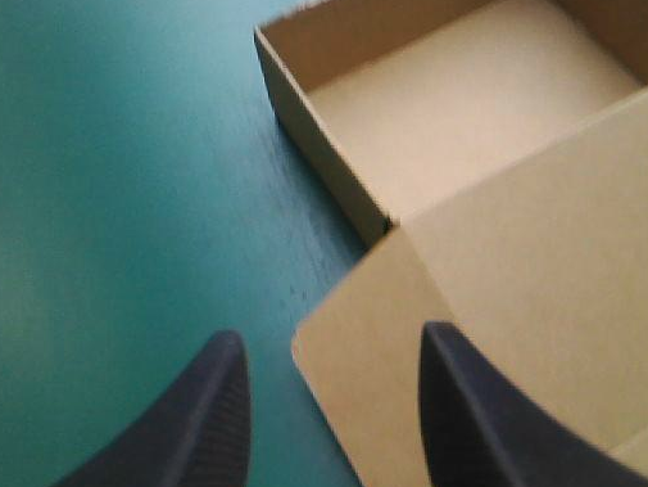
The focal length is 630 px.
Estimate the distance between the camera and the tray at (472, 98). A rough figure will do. 53 cm
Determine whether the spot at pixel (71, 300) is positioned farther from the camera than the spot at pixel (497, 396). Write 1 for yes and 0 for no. 1
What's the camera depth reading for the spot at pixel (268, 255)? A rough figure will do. 49 cm
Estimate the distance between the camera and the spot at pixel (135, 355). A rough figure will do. 46 cm
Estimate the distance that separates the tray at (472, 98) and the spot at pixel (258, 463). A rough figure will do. 33 cm
